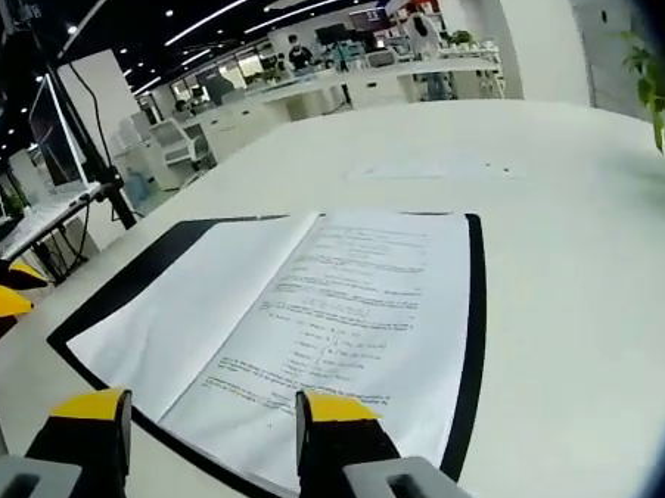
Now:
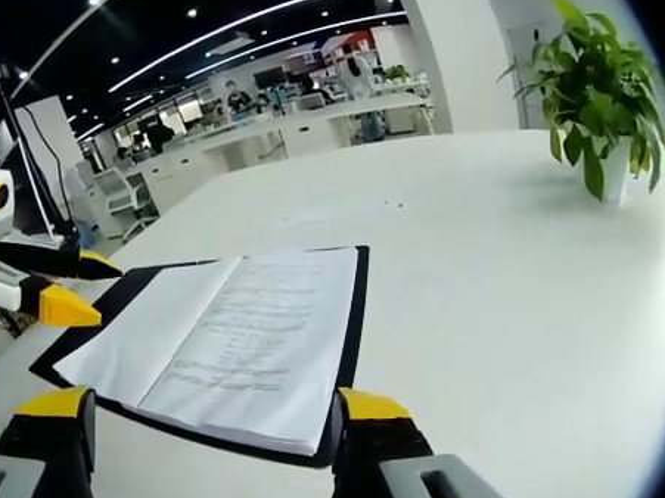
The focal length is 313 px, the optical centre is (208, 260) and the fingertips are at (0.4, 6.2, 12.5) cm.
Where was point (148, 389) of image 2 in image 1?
[178, 395]
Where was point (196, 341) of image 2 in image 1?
[254, 329]
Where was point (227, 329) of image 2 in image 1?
[300, 317]
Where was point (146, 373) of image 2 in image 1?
[179, 370]
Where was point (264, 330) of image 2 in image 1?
[354, 324]
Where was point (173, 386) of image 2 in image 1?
[214, 399]
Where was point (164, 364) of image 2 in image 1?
[205, 359]
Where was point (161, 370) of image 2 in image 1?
[200, 368]
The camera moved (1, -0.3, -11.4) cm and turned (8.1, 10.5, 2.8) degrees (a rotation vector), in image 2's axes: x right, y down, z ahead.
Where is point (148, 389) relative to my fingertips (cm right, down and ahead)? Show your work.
In image 1: (178, 395)
Lens distortion: small
Corrected for the turn = (178, 395) rotated by (-8.1, -10.5, -2.8) degrees = (122, 460)
Shift in y = 460 - 389 = 71 px
Pixels from centre = 460 - 260 = 200 px
Depth = (focal length · move down - pixels from centre · move ahead) / shift = (313 · (-0.3) - 200 · (-11.4)) / 71 = (-93.9 - (-2280)) / 71 = 2186.1 / 71 = 30.8 cm
Right of the camera ≈ -6.4 cm
Down from the camera ≈ 13.8 cm
From the fingertips = (right, down, depth) - fingertips = (-6.4, 13.8, 30.8) - (0.4, 6.2, 12.5) = (-6.8, 7.6, 18.3) cm
Between the fingers? no
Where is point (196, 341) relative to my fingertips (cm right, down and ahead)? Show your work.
In image 1: (254, 329)
Lens distortion: small
Corrected for the turn = (254, 329) rotated by (-8.1, -10.5, -2.8) degrees = (201, 375)
Shift in y = 375 - 341 = 34 px
Pixels from centre = 375 - 260 = 115 px
Depth = (focal length · move down - pixels from centre · move ahead) / shift = (313 · (-0.3) - 115 · (-11.4)) / 34 = (-93.9 - (-1311)) / 34 = 1217.1 / 34 = 35.8 cm
Right of the camera ≈ -1.3 cm
Down from the camera ≈ 9.5 cm
From the fingertips = (right, down, depth) - fingertips = (-1.3, 9.5, 35.8) - (0.4, 6.2, 12.5) = (-1.7, 3.3, 23.3) cm
Between the fingers? no
